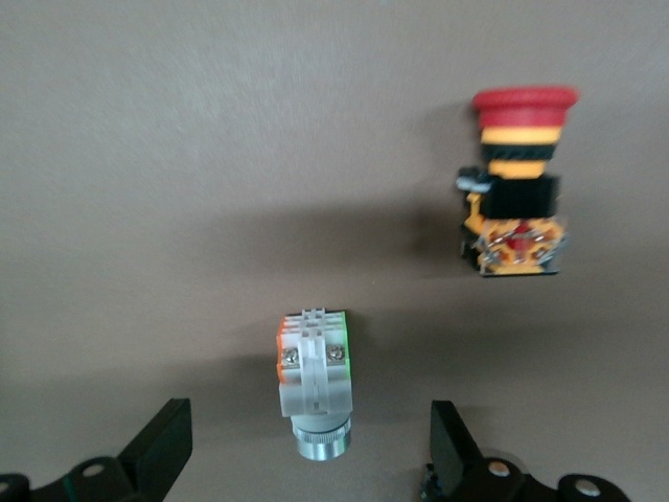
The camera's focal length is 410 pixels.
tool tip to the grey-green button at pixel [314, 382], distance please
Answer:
1.2 cm
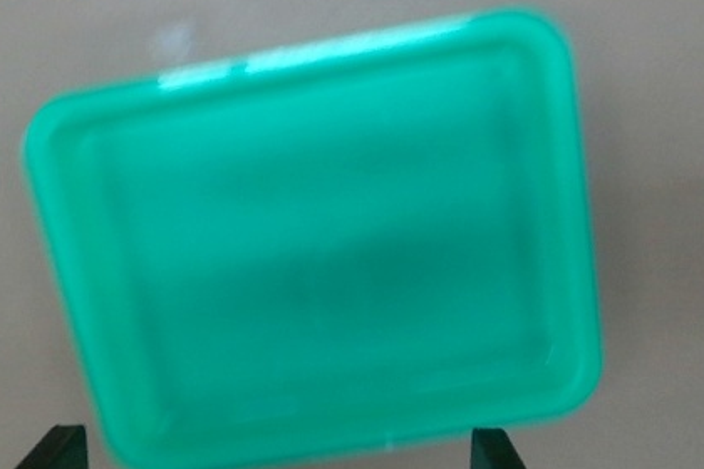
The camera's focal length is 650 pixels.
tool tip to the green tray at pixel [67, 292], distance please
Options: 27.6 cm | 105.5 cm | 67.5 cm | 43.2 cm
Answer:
27.6 cm
